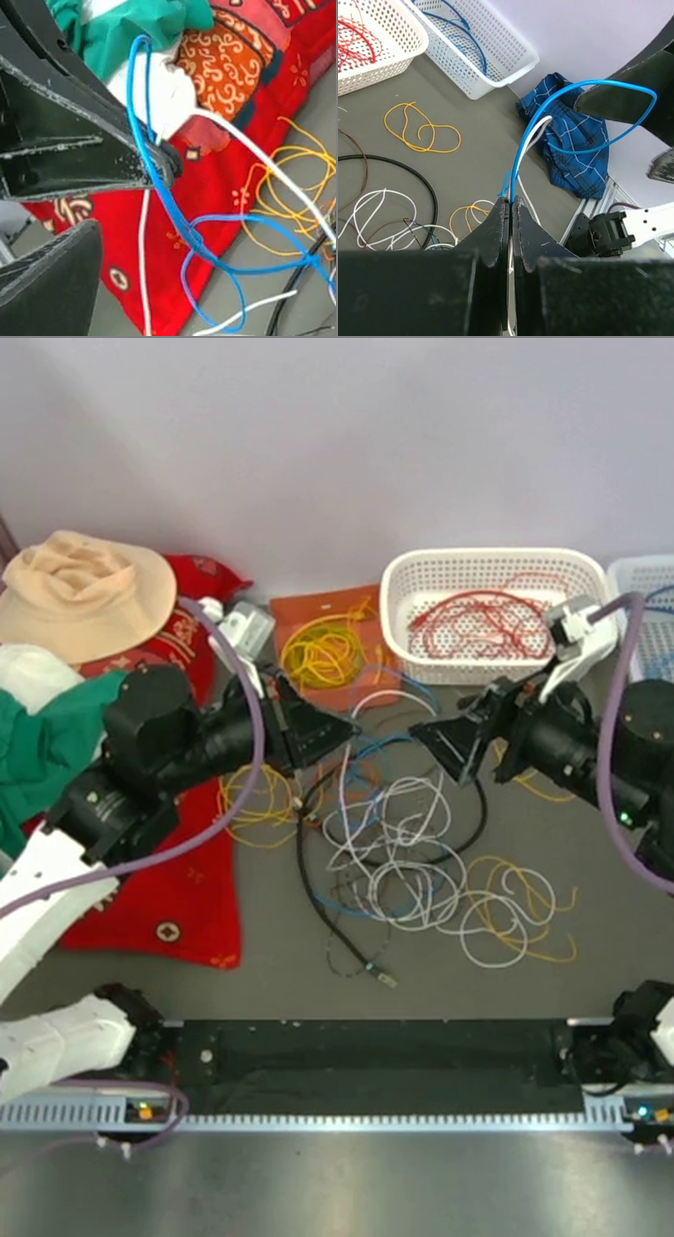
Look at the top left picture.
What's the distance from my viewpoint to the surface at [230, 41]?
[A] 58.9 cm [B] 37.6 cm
[A]
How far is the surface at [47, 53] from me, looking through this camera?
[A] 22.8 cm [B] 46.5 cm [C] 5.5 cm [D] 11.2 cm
[A]
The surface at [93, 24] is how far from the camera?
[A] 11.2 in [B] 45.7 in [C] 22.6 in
[C]
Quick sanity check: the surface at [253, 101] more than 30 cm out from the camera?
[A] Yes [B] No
[A]
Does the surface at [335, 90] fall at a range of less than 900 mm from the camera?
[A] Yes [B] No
[A]
